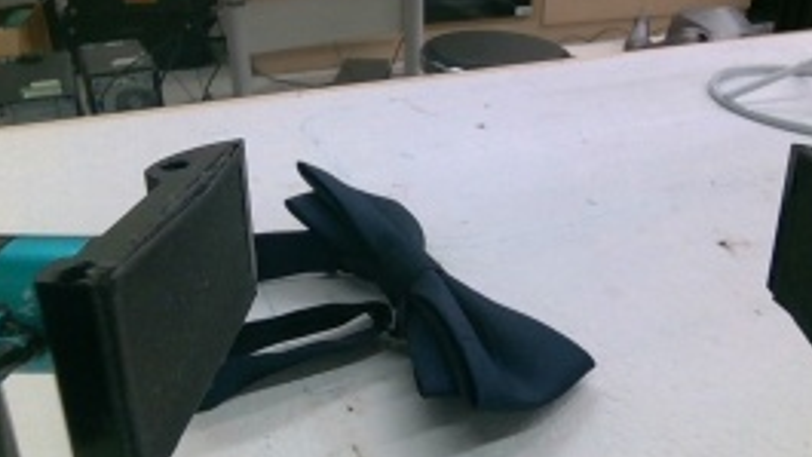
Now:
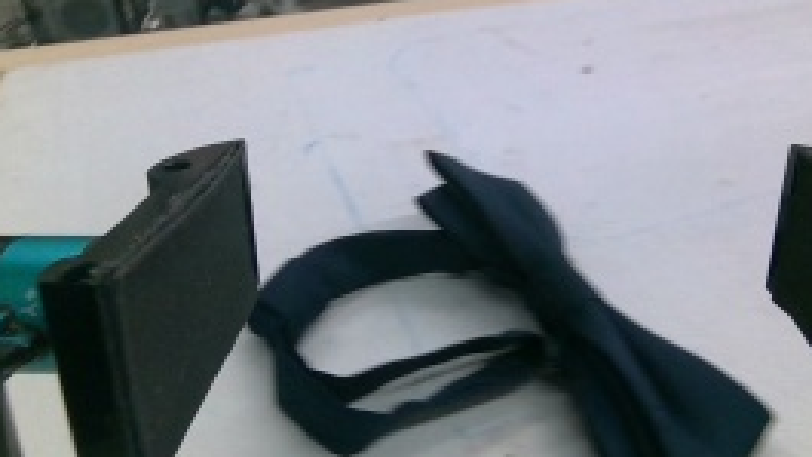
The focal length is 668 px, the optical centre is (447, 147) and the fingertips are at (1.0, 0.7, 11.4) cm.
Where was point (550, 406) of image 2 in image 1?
[394, 369]
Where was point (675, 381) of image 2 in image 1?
[498, 329]
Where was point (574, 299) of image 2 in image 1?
[416, 268]
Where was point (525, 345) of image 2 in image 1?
[373, 314]
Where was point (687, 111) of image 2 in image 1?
[567, 153]
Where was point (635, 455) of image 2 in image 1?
[449, 381]
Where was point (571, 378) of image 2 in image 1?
[406, 332]
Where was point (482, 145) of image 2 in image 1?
[372, 182]
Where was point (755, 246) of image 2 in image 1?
[610, 247]
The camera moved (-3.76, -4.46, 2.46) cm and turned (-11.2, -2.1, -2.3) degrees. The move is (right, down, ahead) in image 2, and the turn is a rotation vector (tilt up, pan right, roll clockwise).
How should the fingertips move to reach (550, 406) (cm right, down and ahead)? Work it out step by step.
In image 1: (394, 369)
Lens distortion: small
Corrected for the turn = (394, 369) rotated by (11.2, 2.1, 2.3) degrees = (414, 229)
Shift in y = 229 - 406 = -177 px
Pixels from centre = 229 - 147 = 82 px
Depth = (focal length × move down - pixels from centre × move ahead) / shift = (668 × (-4.46) - 82 × 2.46) / (-177) = (-2979.28 - 201.72) / (-177) = -3181 / (-177) = 18.0 cm
Right of the camera = (x - centre x) × depth / focal length = (550 - 447) × 18.0 / 668 = 2.8 cm
Down from the camera = (y - centre y) × depth / focal length = (406 - 147) × 18.0 / 668 = 7.0 cm
From the fingertips = (right, down, depth) - fingertips = (2.8, 7.0, 18.0) - (1.0, 0.7, 11.4) = (1.8, 6.3, 6.6) cm
If I closed now, would that point be between the fingertips? no
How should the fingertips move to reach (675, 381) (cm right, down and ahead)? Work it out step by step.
In image 1: (498, 329)
Lens distortion: small
Corrected for the turn = (498, 329) rotated by (11.2, 2.1, 2.3) degrees = (516, 197)
Shift in y = 197 - 381 = -184 px
Pixels from centre = 197 - 147 = 50 px
Depth = (focal length × move down - pixels from centre × move ahead) / shift = (668 × (-4.46) - 50 × 2.46) / (-184) = (-2979.28 - 123) / (-184) = -3102.28 / (-184) = 16.9 cm
Right of the camera = (x - centre x) × depth / focal length = (675 - 447) × 16.9 / 668 = 5.8 cm
Down from the camera = (y - centre y) × depth / focal length = (381 - 147) × 16.9 / 668 = 5.9 cm
From the fingertips = (right, down, depth) - fingertips = (5.8, 5.9, 16.9) - (1.0, 0.7, 11.4) = (4.8, 5.2, 5.5) cm
If I closed now, would that point be between the fingertips? no
